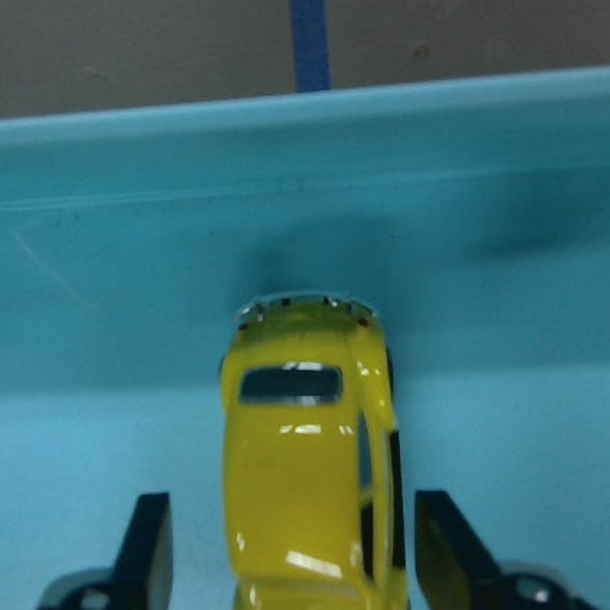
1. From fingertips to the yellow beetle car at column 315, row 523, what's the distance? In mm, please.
6 millimetres
